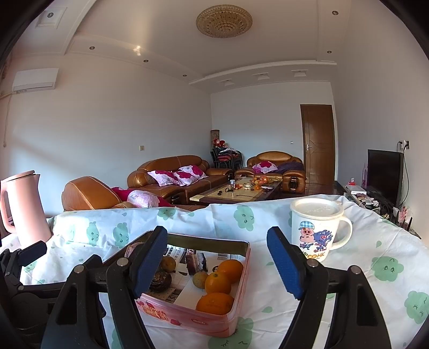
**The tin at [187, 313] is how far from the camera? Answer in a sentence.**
Along the camera's viewing axis, the tin at [187, 313] is 0.12 m out.

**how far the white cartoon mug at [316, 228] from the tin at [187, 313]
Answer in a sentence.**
Between the white cartoon mug at [316, 228] and the tin at [187, 313], the distance is 0.21 m.

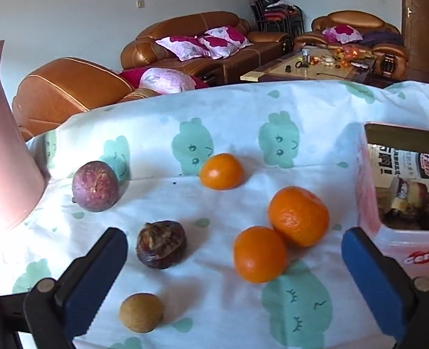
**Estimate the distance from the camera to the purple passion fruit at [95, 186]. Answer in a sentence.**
The distance between the camera and the purple passion fruit at [95, 186] comes out to 0.22 m.

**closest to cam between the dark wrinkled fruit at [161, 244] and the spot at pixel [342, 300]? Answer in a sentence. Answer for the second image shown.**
Of the dark wrinkled fruit at [161, 244] and the spot at pixel [342, 300], nearest the camera position is the spot at pixel [342, 300].

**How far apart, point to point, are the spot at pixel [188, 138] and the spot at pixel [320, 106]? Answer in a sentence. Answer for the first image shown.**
The spot at pixel [188, 138] and the spot at pixel [320, 106] sit about 3.60 m from each other.

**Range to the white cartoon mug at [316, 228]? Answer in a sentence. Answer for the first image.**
Judging by eye, the white cartoon mug at [316, 228] is 0.21 m from the camera.

